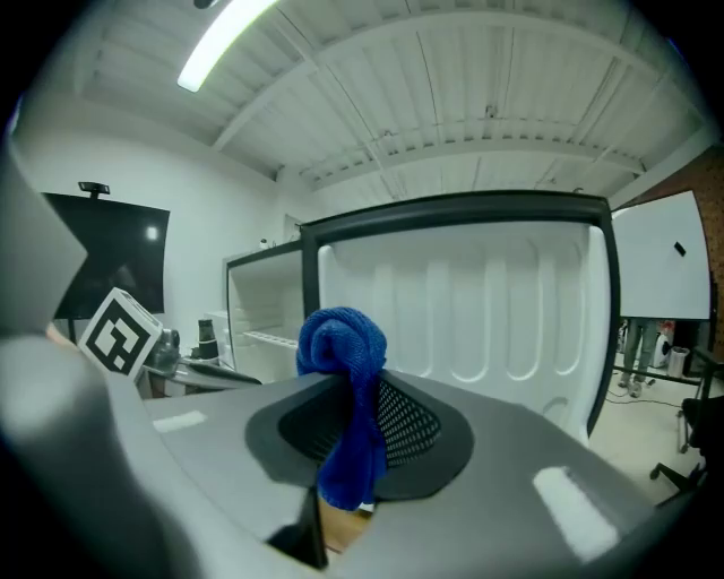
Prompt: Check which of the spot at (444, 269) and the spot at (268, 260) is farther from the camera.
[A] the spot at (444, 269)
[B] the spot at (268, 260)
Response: B

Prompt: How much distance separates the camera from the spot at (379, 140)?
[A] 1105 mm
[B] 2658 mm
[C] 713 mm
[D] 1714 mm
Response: D

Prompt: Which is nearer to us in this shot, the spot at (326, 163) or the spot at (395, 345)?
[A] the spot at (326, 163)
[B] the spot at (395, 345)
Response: B

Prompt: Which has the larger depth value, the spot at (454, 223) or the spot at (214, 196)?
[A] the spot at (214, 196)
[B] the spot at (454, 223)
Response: A

